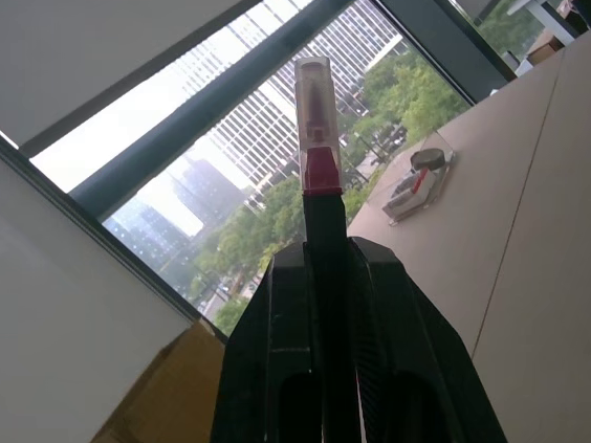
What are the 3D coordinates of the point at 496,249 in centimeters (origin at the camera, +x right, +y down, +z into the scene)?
(17.4, 2.4, 36.1)

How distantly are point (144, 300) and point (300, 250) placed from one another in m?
0.73

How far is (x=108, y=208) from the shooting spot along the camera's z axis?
89.3cm

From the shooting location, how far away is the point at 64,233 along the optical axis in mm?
729

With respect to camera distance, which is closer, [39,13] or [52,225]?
[52,225]

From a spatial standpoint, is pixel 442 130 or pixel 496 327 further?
pixel 442 130

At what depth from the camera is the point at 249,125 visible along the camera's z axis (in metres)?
1.34

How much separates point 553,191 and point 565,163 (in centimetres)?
3.9

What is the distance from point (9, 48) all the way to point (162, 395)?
0.86 m

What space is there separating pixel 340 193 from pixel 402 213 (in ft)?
1.78

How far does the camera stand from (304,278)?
0.08 meters

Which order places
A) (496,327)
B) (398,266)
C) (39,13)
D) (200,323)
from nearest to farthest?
(398,266) < (496,327) < (200,323) < (39,13)

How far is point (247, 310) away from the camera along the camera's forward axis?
0.241ft

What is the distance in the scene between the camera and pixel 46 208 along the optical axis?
0.74 metres

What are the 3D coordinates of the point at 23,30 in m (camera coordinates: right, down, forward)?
(-0.591, -0.415, 0.865)

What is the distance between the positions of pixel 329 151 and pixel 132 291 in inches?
28.93

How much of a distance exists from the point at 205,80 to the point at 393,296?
4.133 feet

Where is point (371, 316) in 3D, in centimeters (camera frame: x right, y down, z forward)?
(1.2, 1.6, 6.9)

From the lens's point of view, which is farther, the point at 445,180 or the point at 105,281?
the point at 105,281

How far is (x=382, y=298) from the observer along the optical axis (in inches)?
2.78

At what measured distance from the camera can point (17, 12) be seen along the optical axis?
0.87m

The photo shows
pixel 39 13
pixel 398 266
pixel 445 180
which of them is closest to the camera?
pixel 398 266

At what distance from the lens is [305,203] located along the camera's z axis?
0.09m
